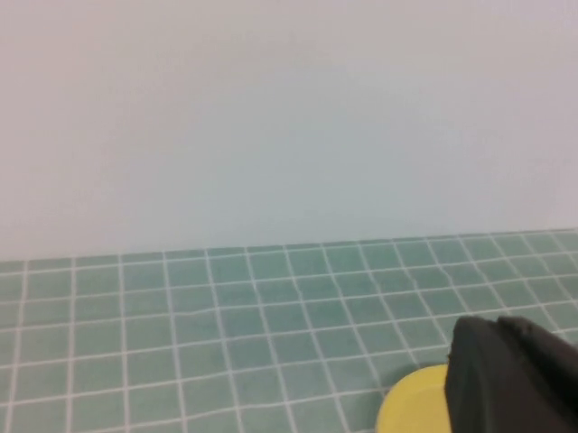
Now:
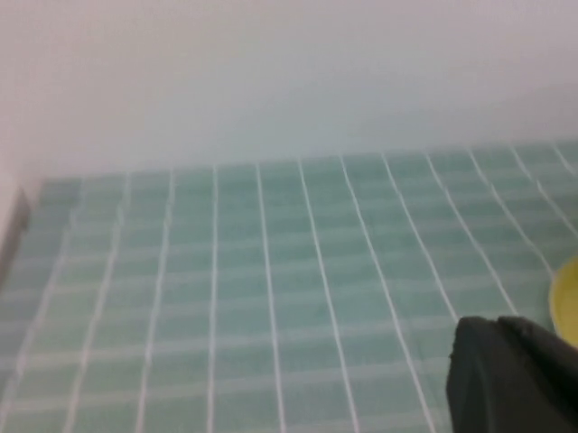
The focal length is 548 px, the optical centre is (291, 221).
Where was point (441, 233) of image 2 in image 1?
[292, 344]
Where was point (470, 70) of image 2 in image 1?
[327, 184]
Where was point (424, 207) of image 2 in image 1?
[279, 312]
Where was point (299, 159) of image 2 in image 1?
[163, 248]
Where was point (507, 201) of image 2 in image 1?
[350, 307]
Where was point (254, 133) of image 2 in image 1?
[118, 227]
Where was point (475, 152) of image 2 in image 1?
[327, 248]
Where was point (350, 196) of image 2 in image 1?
[212, 297]
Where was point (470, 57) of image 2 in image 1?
[327, 174]
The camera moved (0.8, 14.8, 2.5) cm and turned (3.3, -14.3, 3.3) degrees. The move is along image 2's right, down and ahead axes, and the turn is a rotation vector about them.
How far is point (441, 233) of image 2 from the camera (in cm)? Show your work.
Match in image 1: (292, 344)
Lens distortion: small
Corrected for the turn = (292, 344) rotated by (-3.3, 14.3, -3.3) degrees = (441, 378)
Disparity in y = 378 − 233 = 145 px
Pixels from centre = 378 − 221 = 157 px
Depth = (focal length × move down − pixels from centre × move ahead) / disparity = (548 × 14.8 − 157 × 2.5) / 145 = (8110.4 − 392.5) / 145 = 7717.9 / 145 = 53.2 cm
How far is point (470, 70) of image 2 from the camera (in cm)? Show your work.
Match in image 1: (327, 184)
Lens distortion: small
Corrected for the turn = (327, 184) rotated by (-3.3, 14.3, -3.3) degrees = (468, 209)
Disparity in y = 209 − 70 = 139 px
Pixels from centre = 209 − 221 = -12 px
Depth = (focal length × move down − pixels from centre × move ahead) / disparity = (548 × 14.8 − (-12) × 2.5) / 139 = (8110.4 − (-30)) / 139 = 8140.4 / 139 = 58.6 cm
